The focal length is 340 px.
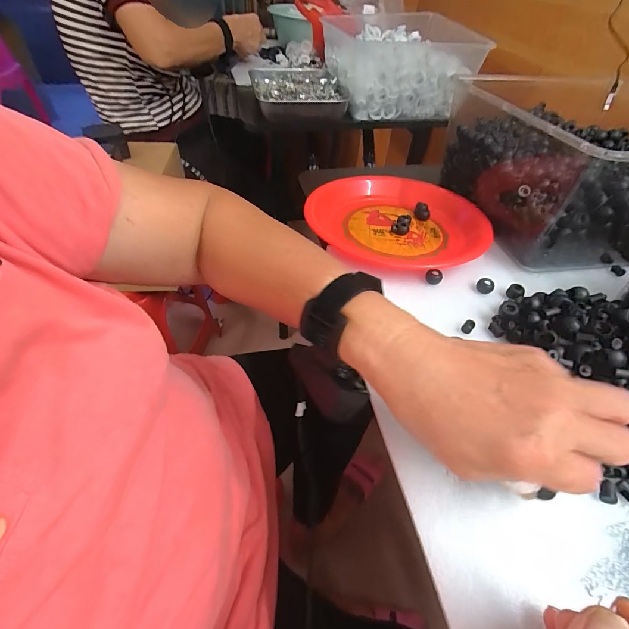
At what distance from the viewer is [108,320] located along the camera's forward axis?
0.759 feet

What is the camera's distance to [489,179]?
44.5 cm

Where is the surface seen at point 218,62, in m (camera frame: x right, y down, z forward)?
(-0.232, -0.610, 0.824)

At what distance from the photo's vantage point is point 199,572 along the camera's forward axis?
24.2cm

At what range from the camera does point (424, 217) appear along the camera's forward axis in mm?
470

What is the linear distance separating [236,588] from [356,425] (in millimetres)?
433

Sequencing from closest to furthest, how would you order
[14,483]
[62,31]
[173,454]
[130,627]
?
1. [14,483]
2. [130,627]
3. [173,454]
4. [62,31]

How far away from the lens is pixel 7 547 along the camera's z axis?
0.153 metres

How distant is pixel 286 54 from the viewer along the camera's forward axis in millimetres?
991

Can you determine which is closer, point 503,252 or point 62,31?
point 503,252

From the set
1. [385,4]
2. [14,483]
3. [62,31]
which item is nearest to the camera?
[14,483]

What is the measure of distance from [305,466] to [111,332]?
2.023 ft

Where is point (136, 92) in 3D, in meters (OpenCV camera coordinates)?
(-0.440, -0.547, 0.839)

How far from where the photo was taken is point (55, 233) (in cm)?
19.8

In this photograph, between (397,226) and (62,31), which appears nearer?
(397,226)

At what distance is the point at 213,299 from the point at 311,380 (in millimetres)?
1181

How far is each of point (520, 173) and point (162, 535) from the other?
0.498 meters

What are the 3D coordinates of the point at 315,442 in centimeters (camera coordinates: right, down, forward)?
(0.3, 28.3, 75.2)

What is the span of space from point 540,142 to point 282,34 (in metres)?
0.976

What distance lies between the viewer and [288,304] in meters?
0.257

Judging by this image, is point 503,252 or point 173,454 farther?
point 503,252

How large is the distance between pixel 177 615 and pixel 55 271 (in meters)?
0.229

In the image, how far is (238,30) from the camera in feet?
2.662
